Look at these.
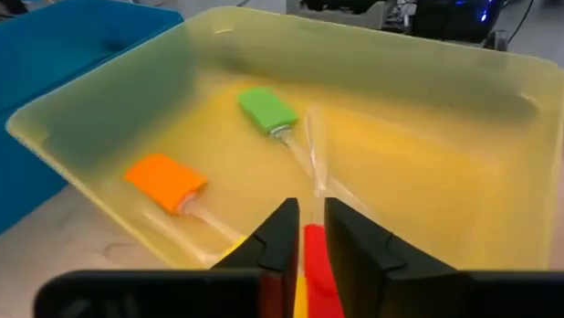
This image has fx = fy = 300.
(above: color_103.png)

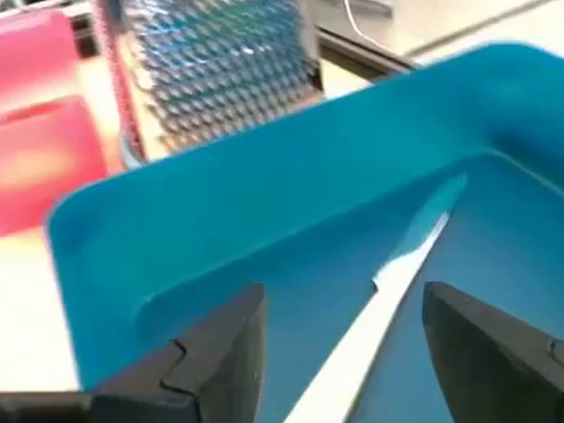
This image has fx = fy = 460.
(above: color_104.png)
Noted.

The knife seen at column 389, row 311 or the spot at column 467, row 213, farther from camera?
spot at column 467, row 213
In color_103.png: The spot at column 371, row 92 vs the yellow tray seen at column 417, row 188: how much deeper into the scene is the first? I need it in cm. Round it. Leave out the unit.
4
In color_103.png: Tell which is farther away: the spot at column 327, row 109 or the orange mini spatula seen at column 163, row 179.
spot at column 327, row 109
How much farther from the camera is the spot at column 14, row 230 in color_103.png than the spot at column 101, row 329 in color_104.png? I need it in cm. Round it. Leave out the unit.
3
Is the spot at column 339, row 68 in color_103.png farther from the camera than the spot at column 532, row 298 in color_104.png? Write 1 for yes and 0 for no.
1
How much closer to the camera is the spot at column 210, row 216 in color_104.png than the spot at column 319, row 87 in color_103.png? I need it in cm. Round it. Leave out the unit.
4
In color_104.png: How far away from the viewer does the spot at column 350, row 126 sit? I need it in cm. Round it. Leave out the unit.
23
